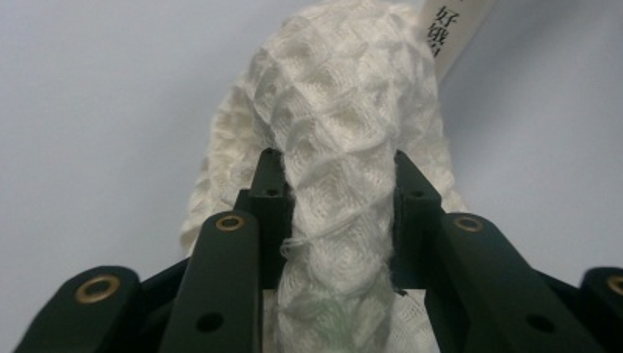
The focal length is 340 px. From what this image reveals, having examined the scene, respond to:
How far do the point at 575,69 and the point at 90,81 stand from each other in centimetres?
25.9

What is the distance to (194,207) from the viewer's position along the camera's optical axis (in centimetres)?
11.4

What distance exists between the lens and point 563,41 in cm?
19.3

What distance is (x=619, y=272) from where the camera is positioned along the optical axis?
62 mm

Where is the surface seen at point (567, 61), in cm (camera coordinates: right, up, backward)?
(14.3, 6.4, -18.8)

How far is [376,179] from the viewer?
0.076m

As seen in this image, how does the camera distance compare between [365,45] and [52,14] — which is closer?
[365,45]

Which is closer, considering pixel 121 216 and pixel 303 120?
pixel 303 120

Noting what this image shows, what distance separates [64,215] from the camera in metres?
0.145

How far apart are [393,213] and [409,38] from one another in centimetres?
5.4

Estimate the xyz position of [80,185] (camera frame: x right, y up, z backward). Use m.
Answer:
(-0.104, -0.004, -0.150)

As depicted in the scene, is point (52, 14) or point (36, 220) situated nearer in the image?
point (36, 220)

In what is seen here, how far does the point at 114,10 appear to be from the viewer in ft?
0.614

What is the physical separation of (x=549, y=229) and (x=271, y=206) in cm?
13.9

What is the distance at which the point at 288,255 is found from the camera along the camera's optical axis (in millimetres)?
78

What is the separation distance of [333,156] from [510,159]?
128 millimetres

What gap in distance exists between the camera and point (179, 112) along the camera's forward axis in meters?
0.165
